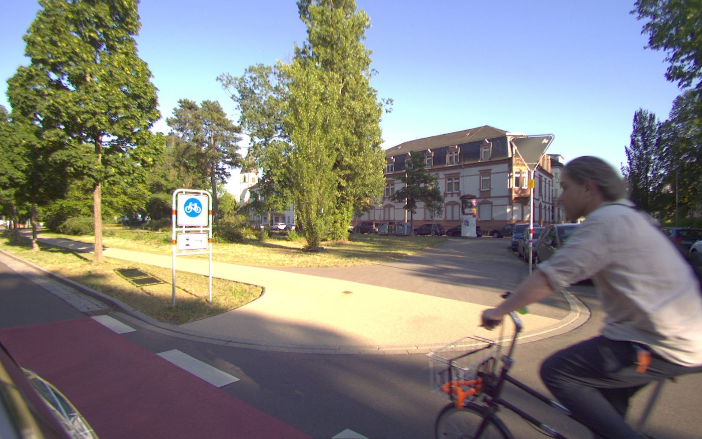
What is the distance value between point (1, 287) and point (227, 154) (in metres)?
55.1

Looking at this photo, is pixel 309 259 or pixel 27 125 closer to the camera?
pixel 309 259

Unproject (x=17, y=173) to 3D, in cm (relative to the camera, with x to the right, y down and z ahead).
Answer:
(-1542, -204, 1716)

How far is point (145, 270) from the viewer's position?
37.6 ft

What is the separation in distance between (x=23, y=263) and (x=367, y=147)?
53.6ft

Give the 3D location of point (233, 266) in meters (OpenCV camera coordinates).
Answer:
(-3.64, 1.52, 11.88)

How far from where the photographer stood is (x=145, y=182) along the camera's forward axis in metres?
13.1

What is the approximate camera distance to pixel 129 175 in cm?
1229

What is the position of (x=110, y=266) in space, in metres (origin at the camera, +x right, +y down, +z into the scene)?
(-7.56, 1.51, 11.75)

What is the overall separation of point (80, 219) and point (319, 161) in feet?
113

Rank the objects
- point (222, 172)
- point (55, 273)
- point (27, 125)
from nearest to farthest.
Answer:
point (55, 273) < point (27, 125) < point (222, 172)

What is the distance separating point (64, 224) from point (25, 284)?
131 feet

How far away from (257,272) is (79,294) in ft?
13.3

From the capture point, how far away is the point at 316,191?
15859 millimetres

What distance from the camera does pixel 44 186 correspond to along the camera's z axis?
1797 centimetres

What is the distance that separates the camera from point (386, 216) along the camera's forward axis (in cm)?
5966

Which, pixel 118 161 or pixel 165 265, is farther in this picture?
pixel 165 265

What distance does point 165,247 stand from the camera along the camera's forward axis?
2040cm

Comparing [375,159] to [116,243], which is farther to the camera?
[116,243]

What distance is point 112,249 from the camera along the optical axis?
1972 centimetres

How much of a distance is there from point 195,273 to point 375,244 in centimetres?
1337

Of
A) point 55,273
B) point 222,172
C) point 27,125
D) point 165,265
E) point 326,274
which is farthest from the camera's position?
point 222,172

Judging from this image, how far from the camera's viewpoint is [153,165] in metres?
13.4
